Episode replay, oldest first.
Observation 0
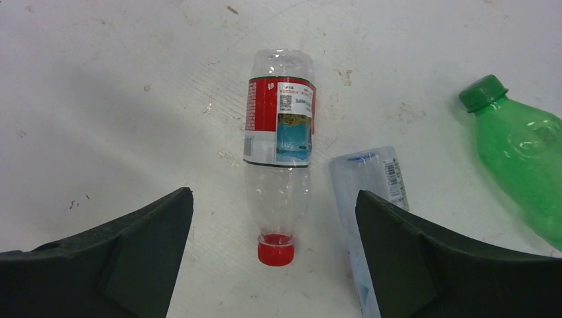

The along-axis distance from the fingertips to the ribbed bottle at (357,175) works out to 2.3 inches.
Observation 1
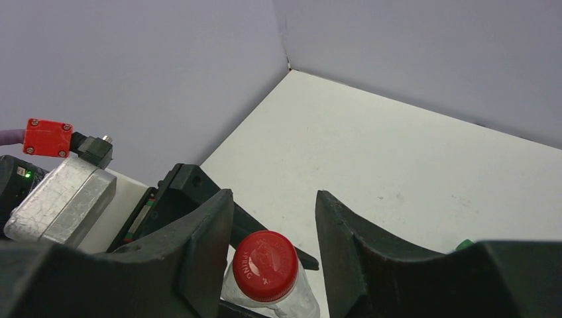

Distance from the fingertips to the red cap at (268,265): 1.4 inches.
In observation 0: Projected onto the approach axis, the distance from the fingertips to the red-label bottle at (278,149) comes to 2.3 inches.
